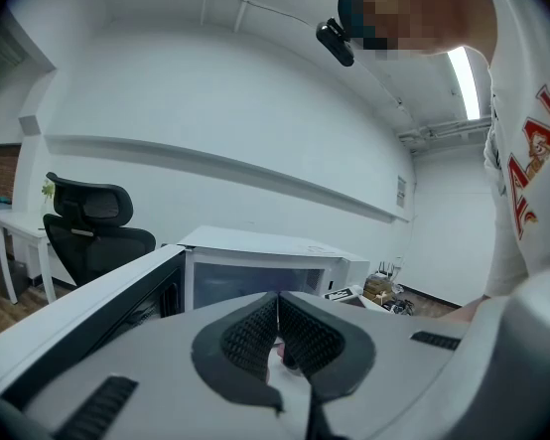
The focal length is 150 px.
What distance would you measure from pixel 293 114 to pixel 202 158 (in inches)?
38.88

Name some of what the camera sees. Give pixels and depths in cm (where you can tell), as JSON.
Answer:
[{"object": "black office chair", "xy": [92, 229]}, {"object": "microwave", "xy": [257, 255], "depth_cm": 27.2}]

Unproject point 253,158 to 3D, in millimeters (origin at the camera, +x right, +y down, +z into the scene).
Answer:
(-181, -524, 1214)

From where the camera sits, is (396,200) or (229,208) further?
(396,200)

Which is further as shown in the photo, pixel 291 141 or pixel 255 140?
pixel 291 141

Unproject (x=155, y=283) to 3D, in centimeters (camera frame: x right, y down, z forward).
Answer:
(-12.7, 6.8, 12.8)

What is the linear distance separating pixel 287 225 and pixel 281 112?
1.148 metres

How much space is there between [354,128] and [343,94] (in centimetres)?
51.8

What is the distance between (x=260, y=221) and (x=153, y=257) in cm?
129.1

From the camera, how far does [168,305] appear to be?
0.174 meters

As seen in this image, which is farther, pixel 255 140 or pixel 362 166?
pixel 362 166

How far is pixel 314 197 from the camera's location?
1.683 metres

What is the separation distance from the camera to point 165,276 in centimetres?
15.2

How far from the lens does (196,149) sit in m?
1.025

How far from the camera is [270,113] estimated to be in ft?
4.055

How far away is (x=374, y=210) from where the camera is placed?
217.4cm

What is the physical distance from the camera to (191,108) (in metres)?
0.967

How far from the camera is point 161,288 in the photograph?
0.142 metres
